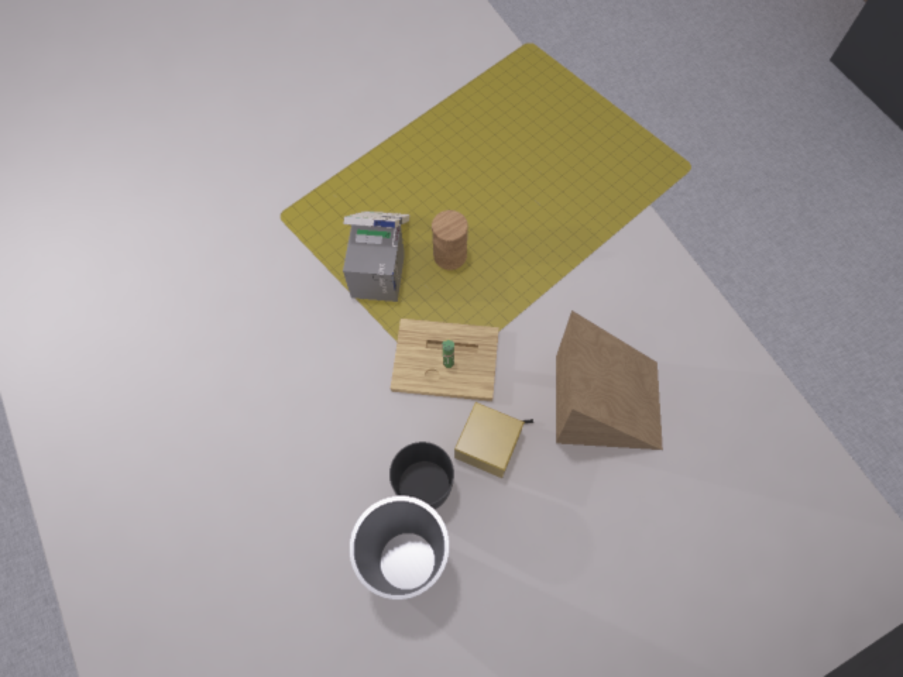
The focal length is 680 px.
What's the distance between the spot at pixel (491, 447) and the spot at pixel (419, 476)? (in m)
0.08 m
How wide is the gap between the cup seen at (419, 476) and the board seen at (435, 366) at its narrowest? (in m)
0.07 m
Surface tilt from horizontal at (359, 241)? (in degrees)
0 degrees
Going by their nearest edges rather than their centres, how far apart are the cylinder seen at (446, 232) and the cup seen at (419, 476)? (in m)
0.23 m
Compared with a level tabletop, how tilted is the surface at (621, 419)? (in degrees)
45 degrees
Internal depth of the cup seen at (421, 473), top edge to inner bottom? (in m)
0.06 m
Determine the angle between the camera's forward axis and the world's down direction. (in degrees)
24 degrees
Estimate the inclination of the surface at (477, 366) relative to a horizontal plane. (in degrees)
0 degrees
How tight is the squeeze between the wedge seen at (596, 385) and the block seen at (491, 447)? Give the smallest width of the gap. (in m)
0.04 m
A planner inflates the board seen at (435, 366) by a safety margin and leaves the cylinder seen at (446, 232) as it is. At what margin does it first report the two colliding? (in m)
0.07 m
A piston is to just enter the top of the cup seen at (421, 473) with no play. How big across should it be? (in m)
0.06 m
